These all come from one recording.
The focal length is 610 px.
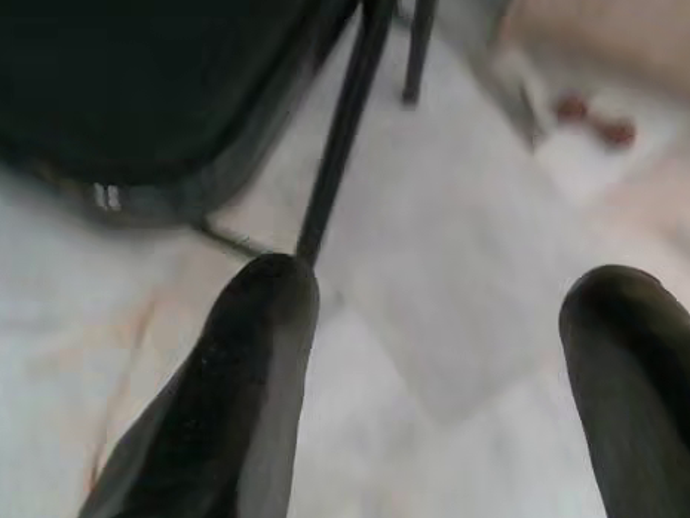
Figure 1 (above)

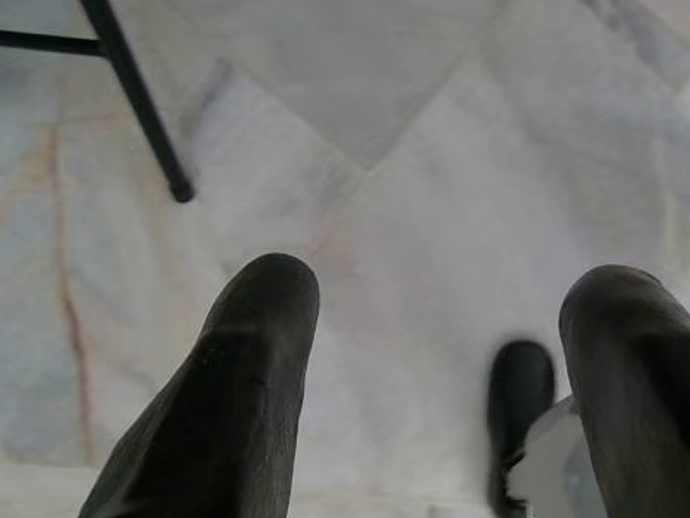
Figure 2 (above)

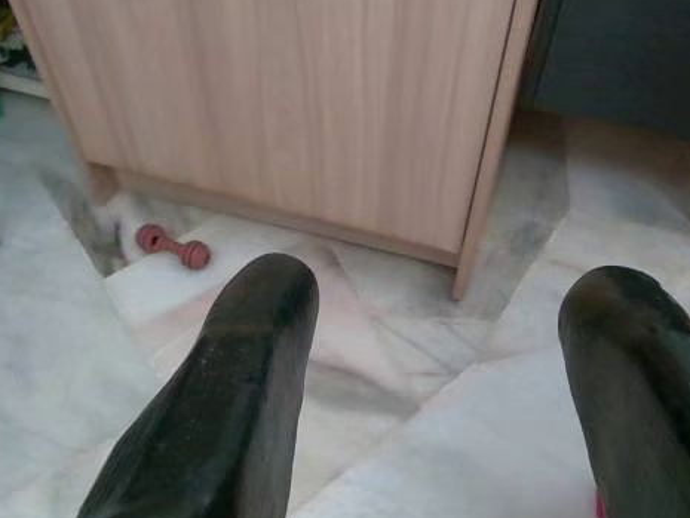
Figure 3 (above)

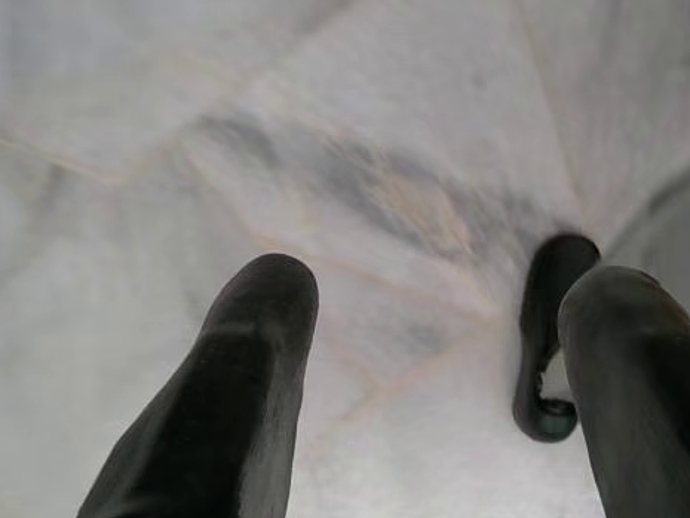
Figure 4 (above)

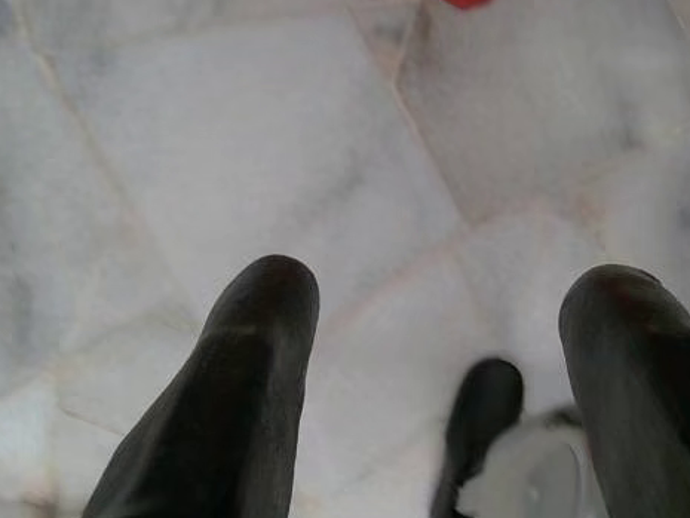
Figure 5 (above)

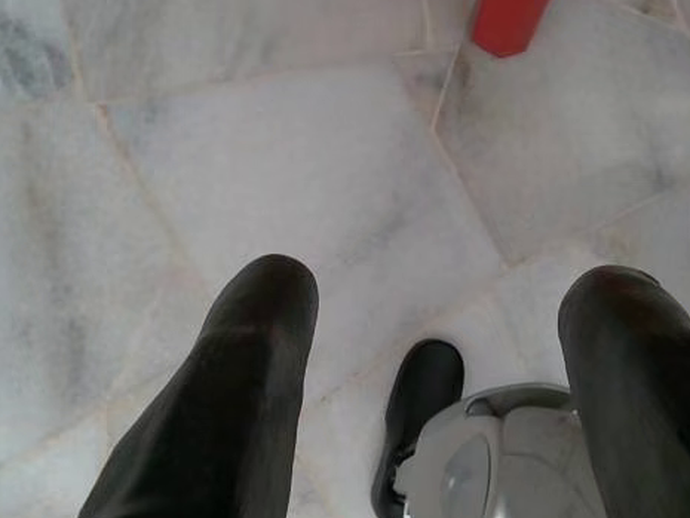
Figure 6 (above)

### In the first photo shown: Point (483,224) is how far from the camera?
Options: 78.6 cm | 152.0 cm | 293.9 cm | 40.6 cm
78.6 cm

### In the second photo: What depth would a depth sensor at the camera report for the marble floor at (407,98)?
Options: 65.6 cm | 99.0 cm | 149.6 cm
65.6 cm

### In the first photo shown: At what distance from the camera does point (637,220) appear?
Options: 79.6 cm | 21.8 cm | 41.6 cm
79.6 cm

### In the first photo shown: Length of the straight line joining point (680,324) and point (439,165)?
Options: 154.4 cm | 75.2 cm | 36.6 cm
75.2 cm

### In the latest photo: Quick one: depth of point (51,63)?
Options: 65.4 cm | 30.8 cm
65.4 cm

